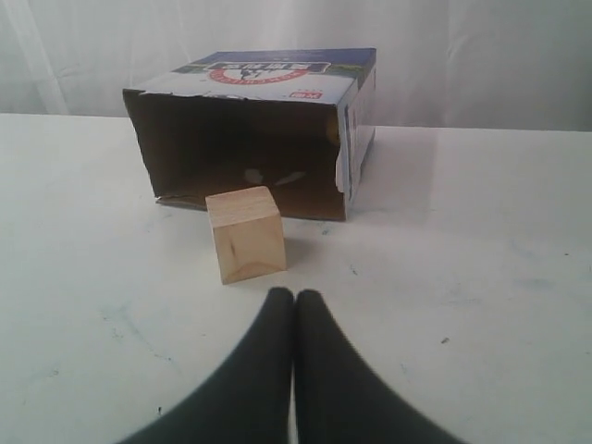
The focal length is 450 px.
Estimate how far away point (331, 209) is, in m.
0.485
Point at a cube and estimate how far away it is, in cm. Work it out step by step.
Pixel: (245, 219)
Edge pixels: (239, 190), (256, 276)
Apparent size = sqrt((256 - 239)^2 + (276 - 190)^2) = 88 px
True size: about 8.1 cm
Distance = focal length * true size / apparent size = 450 * 8.1 / 88 = 41.4 cm
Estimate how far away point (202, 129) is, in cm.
55.7
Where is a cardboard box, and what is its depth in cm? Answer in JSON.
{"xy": [278, 120], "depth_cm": 45.7}
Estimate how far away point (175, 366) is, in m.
0.333
